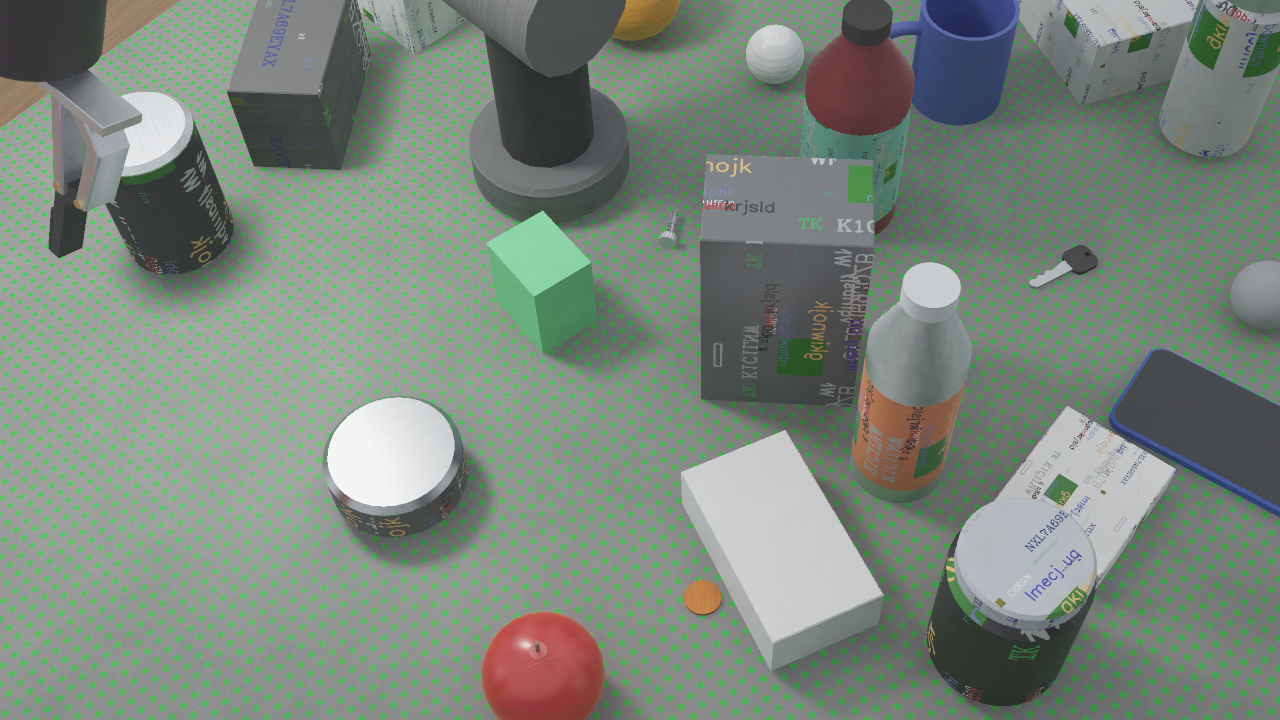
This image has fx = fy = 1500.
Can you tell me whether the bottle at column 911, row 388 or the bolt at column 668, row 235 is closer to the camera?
the bottle
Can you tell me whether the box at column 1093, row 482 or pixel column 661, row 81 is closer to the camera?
the box at column 1093, row 482
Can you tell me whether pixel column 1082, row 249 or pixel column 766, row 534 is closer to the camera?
pixel column 766, row 534
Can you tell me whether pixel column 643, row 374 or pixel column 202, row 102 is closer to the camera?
pixel column 643, row 374
